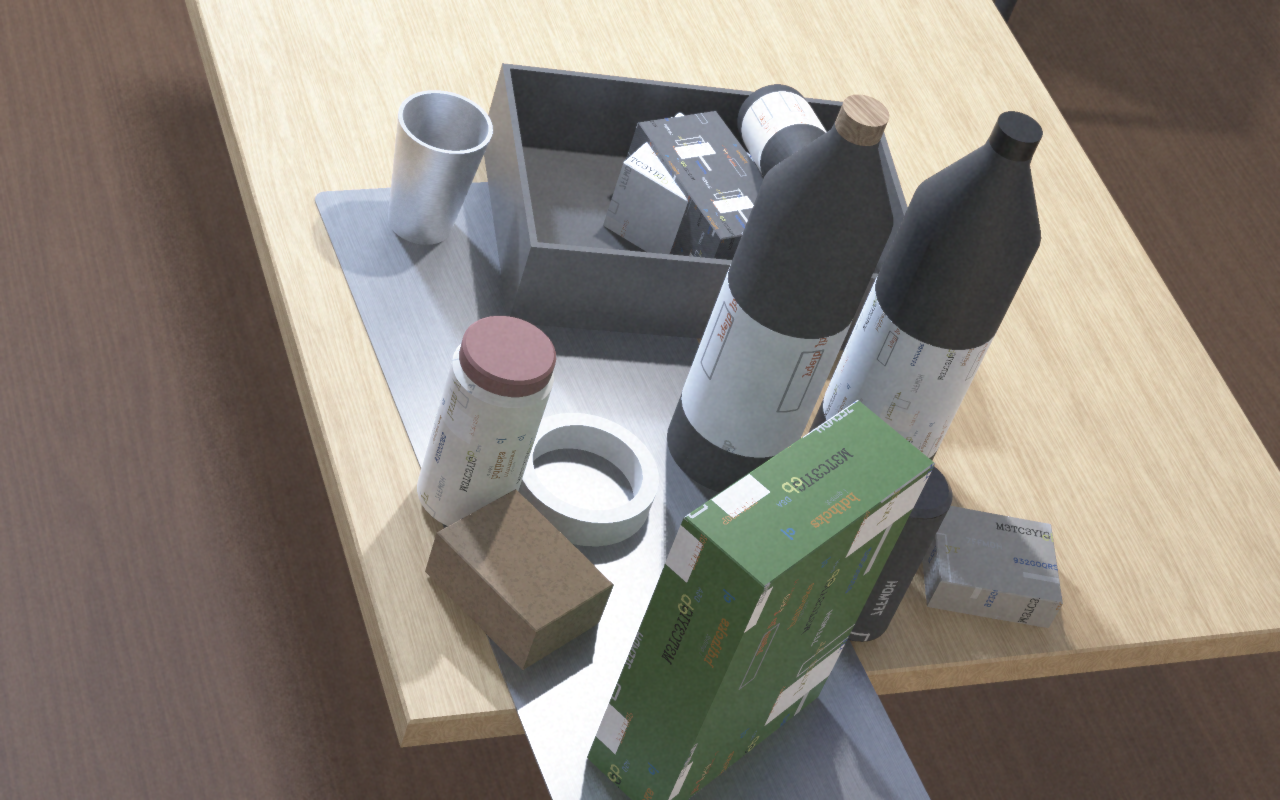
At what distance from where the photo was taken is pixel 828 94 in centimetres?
203.7

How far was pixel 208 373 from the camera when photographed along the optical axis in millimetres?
2860

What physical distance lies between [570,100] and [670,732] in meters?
0.606

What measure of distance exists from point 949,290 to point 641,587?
27.9 cm

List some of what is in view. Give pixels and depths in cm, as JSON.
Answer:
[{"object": "jar", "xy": [486, 417], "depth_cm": 151.7}]

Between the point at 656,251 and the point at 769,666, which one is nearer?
the point at 769,666

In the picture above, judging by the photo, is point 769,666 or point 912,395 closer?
point 769,666

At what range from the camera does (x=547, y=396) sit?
5.017 ft

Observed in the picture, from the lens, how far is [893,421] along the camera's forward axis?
1.659m

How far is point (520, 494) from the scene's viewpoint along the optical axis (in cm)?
157.8

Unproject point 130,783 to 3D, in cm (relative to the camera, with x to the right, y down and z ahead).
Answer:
(-51.0, 38.4, 244.8)

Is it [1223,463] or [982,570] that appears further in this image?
[1223,463]

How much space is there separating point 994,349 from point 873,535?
479 millimetres

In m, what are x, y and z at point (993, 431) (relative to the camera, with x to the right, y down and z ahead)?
(0.260, 0.023, 1.800)

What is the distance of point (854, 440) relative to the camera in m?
1.416

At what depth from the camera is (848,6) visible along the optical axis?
2.134 meters

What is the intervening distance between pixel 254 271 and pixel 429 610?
1.516 meters

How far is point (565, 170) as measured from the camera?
1.874 metres
